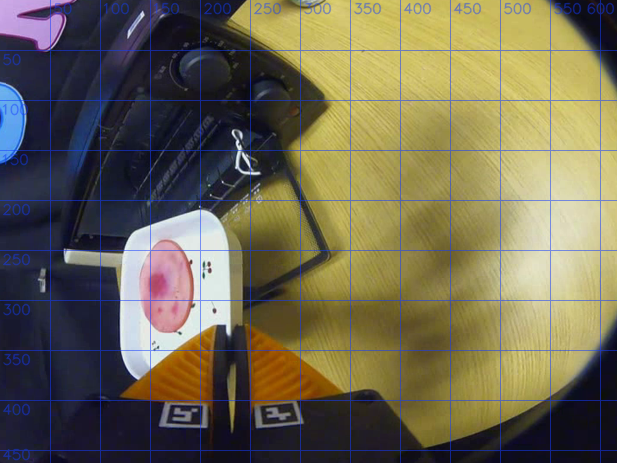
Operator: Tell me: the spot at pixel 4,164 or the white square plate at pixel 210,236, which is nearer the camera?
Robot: white square plate at pixel 210,236
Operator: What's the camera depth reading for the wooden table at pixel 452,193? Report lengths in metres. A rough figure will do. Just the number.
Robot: 0.20
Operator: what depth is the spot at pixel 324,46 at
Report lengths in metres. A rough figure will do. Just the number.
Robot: 0.27
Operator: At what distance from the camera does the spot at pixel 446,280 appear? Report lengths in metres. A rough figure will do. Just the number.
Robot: 0.20
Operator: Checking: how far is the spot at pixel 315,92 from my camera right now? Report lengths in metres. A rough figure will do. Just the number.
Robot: 0.22
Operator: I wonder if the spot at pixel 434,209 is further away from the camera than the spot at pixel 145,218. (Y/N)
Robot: N
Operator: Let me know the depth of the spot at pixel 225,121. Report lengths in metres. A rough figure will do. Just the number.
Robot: 0.21
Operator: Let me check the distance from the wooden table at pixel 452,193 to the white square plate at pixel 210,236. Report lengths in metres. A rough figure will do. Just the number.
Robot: 0.18
